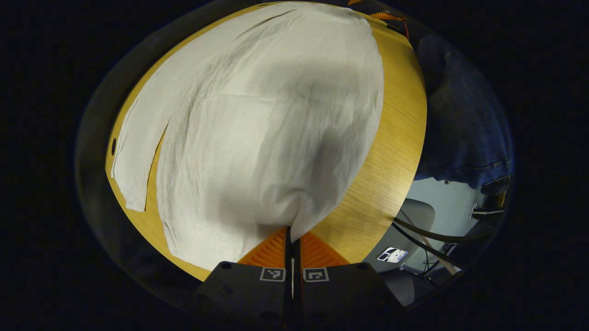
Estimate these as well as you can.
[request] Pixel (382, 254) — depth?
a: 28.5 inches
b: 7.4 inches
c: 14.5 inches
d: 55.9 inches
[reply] c
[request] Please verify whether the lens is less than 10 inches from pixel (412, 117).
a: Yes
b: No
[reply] a
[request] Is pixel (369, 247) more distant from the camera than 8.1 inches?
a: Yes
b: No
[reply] b
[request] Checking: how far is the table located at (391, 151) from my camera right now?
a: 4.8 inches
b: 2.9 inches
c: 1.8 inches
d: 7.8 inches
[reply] a
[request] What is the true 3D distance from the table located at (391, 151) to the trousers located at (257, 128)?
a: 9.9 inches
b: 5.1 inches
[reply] b
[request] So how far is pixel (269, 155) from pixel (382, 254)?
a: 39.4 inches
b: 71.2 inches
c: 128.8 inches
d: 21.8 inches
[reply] d
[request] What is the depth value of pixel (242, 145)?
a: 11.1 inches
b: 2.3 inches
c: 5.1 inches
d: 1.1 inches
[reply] c
